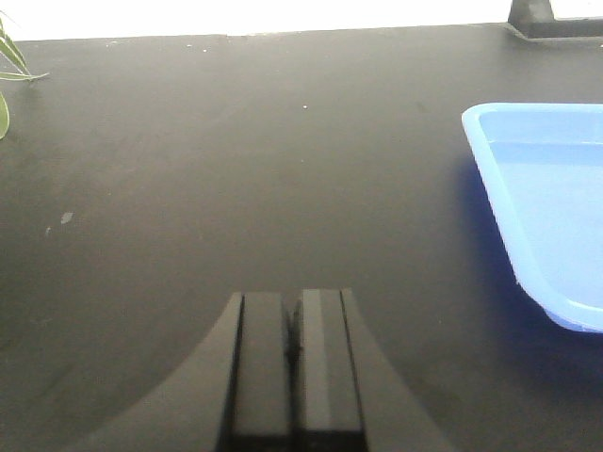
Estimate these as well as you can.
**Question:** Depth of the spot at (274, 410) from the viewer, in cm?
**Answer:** It's about 7.7 centimeters away.

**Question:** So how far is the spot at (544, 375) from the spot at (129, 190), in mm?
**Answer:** roughly 322 millimeters

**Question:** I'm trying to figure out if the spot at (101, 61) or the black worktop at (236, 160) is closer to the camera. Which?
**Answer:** It's the black worktop at (236, 160).

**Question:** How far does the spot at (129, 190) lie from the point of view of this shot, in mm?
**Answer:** 394 millimeters.

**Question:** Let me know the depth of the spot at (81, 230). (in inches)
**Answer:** Its depth is about 13.9 inches.

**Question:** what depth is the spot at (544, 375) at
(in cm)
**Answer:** Its depth is about 23.9 centimeters.

